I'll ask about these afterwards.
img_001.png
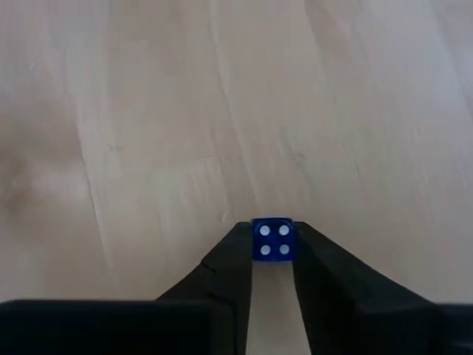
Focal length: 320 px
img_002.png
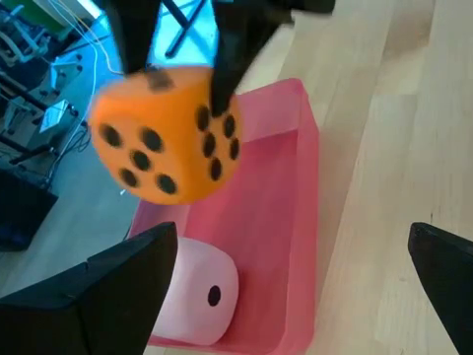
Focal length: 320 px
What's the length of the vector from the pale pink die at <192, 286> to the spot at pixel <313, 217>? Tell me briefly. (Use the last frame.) Just about 12.4 cm.
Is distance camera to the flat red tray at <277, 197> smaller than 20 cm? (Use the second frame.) No.
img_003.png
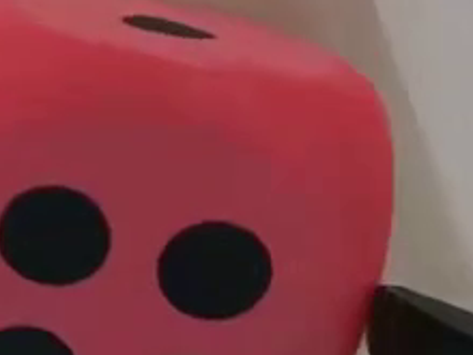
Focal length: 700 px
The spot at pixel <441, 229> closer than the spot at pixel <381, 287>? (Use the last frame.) No.
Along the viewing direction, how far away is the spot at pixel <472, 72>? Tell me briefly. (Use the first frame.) Maybe 14.1 cm.
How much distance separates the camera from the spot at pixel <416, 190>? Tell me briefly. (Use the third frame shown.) Its depth is about 19.0 cm.
